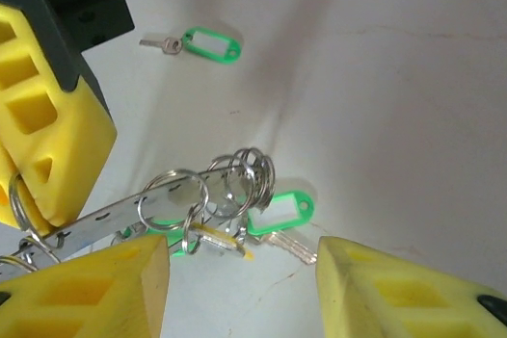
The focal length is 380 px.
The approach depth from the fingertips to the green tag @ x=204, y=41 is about 22.9 centimetres.
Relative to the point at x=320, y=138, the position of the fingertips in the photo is lower.
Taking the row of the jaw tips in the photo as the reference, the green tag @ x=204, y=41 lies above it.
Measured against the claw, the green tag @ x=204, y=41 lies left.
